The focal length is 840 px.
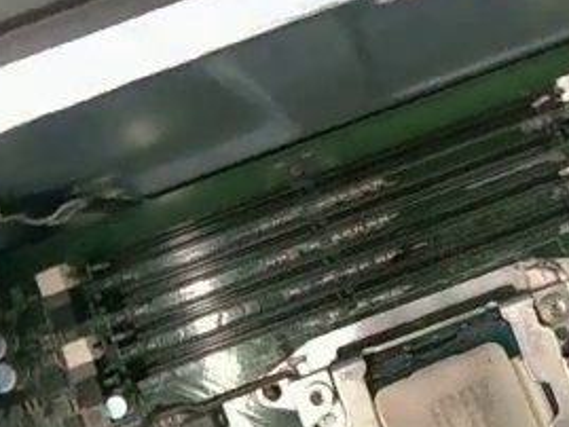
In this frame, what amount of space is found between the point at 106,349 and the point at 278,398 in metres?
0.048

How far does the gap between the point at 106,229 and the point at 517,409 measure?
12.4cm

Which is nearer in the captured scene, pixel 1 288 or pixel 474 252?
pixel 474 252

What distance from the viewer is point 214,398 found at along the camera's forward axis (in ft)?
0.789

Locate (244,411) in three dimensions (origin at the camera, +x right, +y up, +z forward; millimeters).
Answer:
(-10, -55, 240)

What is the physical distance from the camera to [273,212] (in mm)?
239

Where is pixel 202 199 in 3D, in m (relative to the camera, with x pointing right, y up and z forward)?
(-0.022, 0.004, 0.242)

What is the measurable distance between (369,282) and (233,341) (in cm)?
4.1

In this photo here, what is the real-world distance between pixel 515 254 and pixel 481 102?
1.72 inches

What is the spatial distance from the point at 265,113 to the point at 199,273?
0.207 feet

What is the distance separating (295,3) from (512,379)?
0.159 metres

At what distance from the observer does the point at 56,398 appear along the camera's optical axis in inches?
9.79

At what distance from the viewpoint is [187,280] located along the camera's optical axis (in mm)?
242

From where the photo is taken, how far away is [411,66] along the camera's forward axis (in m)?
0.197

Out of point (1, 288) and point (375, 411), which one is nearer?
point (375, 411)

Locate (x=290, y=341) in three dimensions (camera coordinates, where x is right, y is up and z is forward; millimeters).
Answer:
(2, -36, 238)

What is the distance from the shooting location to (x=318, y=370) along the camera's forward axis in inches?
9.21

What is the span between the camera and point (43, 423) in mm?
249

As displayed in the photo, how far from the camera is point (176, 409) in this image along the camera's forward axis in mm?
242

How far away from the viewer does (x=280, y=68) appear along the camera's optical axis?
155 mm
